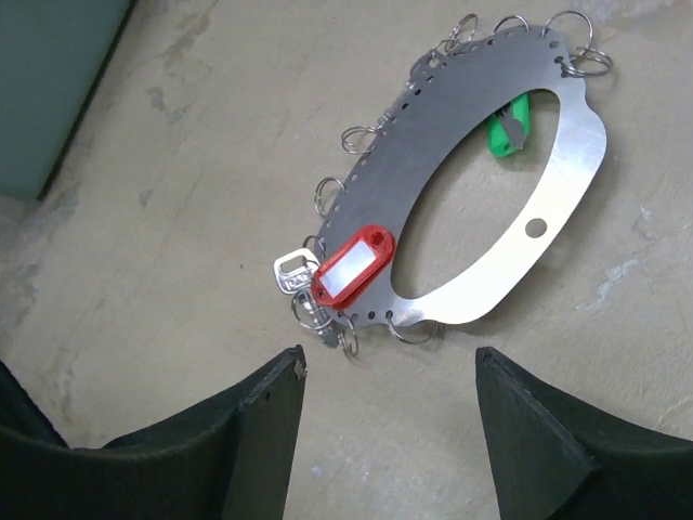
For the red-headed key, what's the left/right correction for the gripper?

left: 1.6 cm

How far to go forward till I'm level with the red-headed key?

7.7 cm

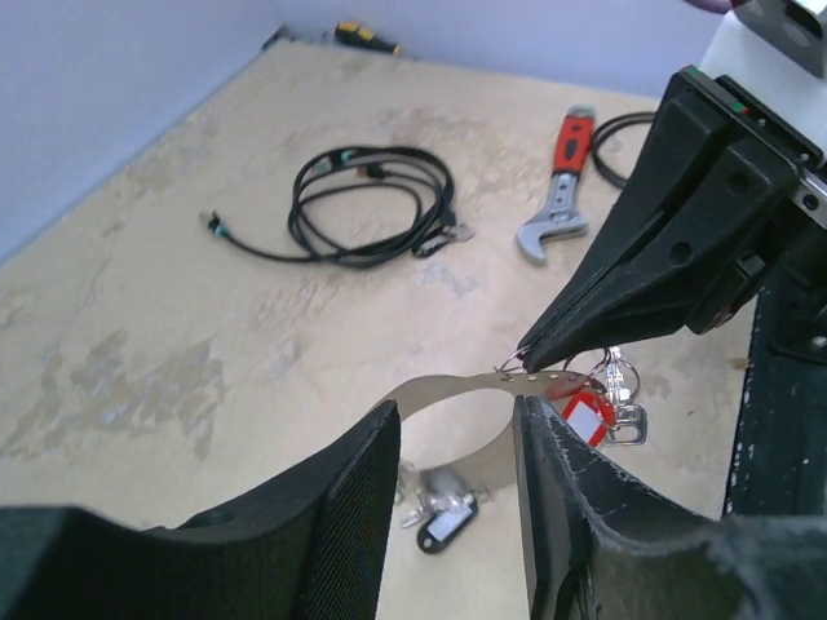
For the red-handled wrench, what's the left/right correction for the gripper?

right: 6.8 cm

How far to go forward till I'm level with the red-handled wrench?

33.6 cm

